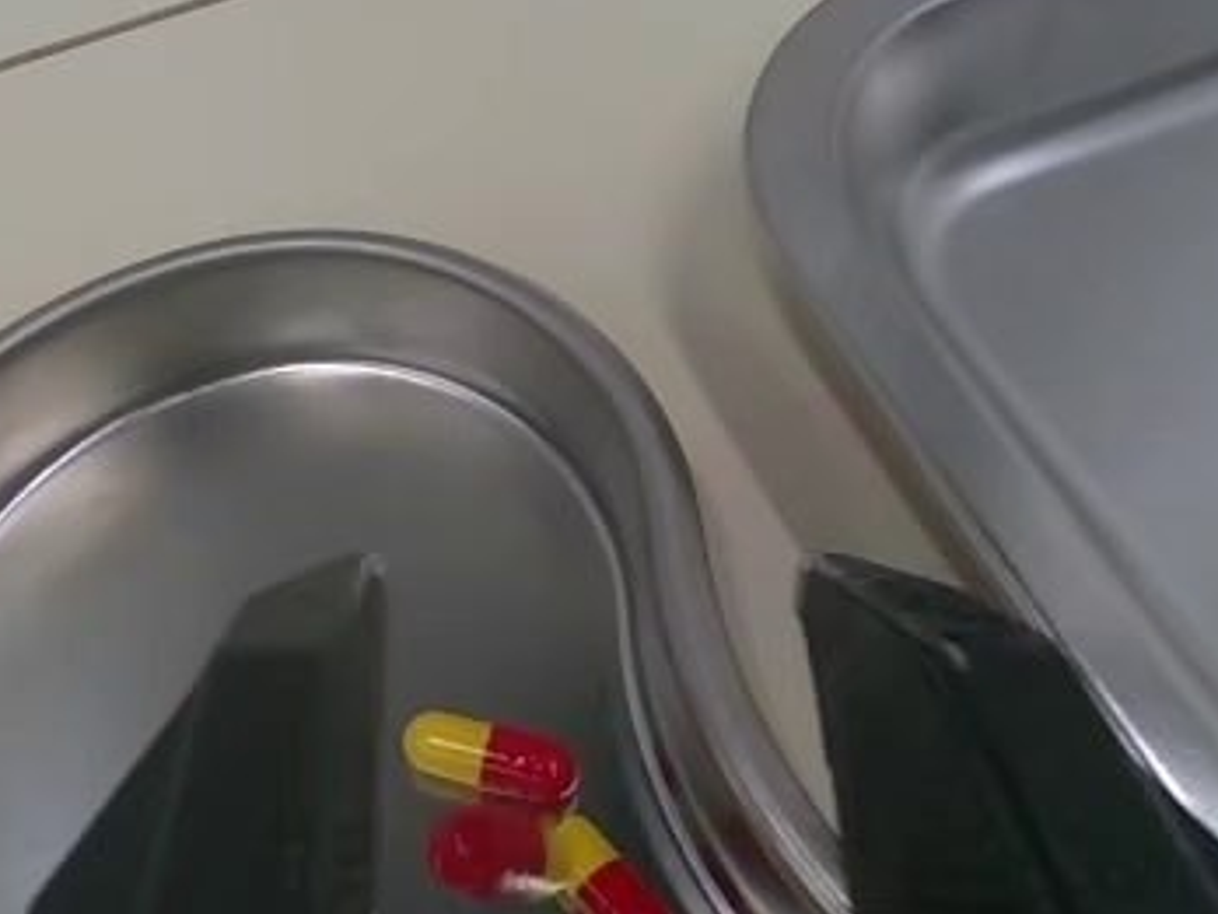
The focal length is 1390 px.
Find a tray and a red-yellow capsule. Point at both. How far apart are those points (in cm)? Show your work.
Tray: at (1177, 190), depth ≈ 20.4 cm
Red-yellow capsule: at (484, 758), depth ≈ 14.8 cm
Gap across the image ≈ 12.5 cm
Depth gap = 20.4 - 14.8 = 5.6 cm
Total distance = √(gap across the image² + depth gap²) = √(12.5² + 5.6²) = 13.7 cm
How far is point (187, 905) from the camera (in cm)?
6.5
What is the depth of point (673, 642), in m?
0.150
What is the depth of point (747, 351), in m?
0.184
